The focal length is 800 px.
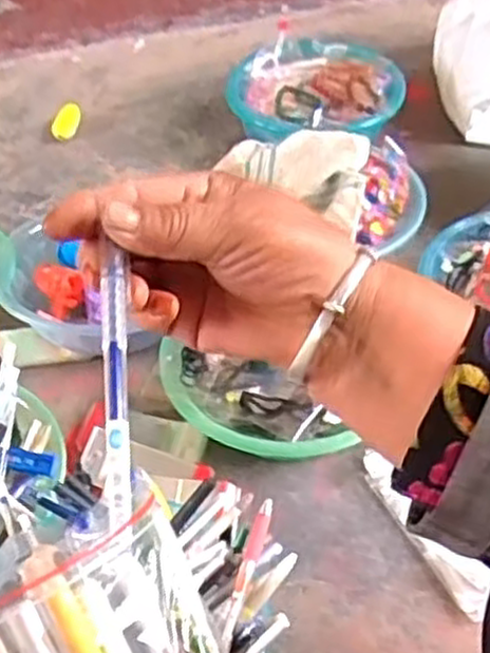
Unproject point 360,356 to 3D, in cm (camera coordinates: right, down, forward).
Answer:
(4.9, 1.4, 35.3)

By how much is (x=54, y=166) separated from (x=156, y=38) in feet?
1.238

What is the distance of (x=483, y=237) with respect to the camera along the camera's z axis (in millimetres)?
880

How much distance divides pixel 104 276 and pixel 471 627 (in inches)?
18.96

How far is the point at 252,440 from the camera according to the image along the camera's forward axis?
700mm

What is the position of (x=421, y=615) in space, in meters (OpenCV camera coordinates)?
(0.149, 0.242, 0.653)

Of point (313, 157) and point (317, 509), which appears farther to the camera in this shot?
point (313, 157)

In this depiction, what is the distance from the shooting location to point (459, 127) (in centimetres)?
117.6

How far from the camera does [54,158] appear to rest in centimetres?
117.4

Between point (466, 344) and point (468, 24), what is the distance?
38.40 inches

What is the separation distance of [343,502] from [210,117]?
70.6 centimetres

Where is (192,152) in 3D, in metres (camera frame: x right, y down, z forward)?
(-0.075, -0.232, 1.161)

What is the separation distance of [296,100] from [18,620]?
93.9cm

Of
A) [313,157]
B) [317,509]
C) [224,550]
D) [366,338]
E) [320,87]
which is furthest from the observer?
[320,87]

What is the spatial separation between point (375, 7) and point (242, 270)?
1.318m

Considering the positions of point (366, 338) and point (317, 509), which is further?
point (317, 509)

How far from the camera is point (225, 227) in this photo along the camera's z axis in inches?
12.98

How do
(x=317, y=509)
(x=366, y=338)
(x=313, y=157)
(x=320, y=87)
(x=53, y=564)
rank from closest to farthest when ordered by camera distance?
(x=53, y=564) < (x=366, y=338) < (x=317, y=509) < (x=313, y=157) < (x=320, y=87)

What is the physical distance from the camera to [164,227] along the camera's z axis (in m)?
0.326

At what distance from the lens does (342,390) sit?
0.362 metres

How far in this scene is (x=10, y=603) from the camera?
0.245m

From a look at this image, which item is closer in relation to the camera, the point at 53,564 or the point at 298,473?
the point at 53,564

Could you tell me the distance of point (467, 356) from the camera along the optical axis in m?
0.340
